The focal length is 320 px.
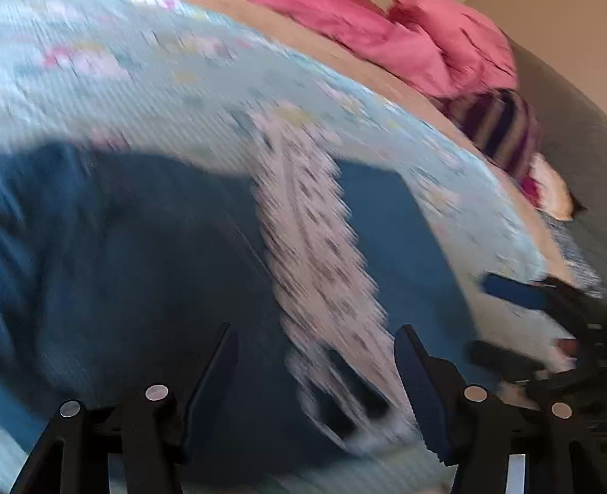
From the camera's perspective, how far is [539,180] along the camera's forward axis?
2.957 ft

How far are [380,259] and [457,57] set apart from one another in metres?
1.01

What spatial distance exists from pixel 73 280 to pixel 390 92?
72.3 centimetres

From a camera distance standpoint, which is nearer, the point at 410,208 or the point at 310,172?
the point at 310,172

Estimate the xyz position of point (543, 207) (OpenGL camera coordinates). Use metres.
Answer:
(0.876, 0.150, -0.907)

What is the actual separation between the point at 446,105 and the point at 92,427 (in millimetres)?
1147

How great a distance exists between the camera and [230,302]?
0.495 feet

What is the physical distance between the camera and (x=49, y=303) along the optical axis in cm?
9.7

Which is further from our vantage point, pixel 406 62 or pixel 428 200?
pixel 406 62

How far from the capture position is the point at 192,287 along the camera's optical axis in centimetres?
14.2

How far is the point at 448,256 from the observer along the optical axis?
308 mm

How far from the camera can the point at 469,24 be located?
0.74 metres

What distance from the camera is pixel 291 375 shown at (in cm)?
14.6

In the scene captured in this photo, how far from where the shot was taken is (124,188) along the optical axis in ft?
0.49

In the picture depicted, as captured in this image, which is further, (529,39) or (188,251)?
(529,39)

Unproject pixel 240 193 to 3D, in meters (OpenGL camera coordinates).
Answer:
(-0.041, 0.034, -0.199)

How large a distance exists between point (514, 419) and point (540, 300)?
0.587 ft
